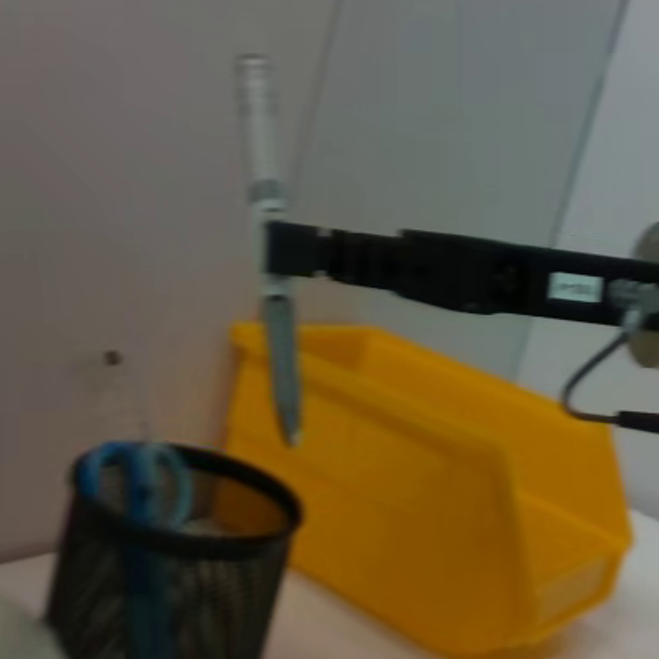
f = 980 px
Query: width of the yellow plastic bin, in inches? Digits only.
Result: 9.3
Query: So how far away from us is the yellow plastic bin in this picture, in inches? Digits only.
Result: 18.8
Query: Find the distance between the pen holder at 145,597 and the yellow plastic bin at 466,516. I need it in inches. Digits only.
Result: 7.7
